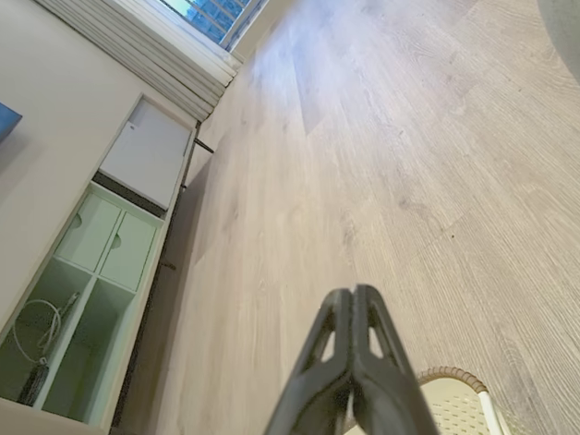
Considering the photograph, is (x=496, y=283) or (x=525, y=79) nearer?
(x=496, y=283)

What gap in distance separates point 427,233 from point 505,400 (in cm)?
36.8

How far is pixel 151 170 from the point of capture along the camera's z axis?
2.319m

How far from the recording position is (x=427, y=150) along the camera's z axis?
1006 millimetres

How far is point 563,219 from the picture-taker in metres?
0.616

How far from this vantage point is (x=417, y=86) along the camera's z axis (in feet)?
3.968

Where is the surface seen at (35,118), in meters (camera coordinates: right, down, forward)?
(-1.333, -0.520, 2.616)

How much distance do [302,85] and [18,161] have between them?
137.1cm

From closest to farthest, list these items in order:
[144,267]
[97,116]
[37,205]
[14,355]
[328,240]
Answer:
[328,240] → [14,355] → [144,267] → [37,205] → [97,116]

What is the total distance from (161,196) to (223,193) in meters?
0.279

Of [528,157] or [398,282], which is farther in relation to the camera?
[398,282]

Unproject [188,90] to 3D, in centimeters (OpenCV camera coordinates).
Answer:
(-80.1, -101.6, 387.5)

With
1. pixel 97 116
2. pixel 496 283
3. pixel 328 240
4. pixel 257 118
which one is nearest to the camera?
pixel 496 283

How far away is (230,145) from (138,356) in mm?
1227

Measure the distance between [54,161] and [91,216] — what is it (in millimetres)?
806

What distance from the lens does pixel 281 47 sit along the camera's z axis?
9.826 ft

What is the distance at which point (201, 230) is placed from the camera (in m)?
2.242

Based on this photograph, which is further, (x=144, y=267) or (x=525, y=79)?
(x=144, y=267)

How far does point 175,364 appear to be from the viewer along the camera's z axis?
1605 mm

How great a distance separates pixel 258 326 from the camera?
4.078ft

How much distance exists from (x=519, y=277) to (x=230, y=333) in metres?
0.921

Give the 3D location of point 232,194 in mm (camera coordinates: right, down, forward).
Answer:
(-251, -99, 2120)

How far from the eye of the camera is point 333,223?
3.918ft
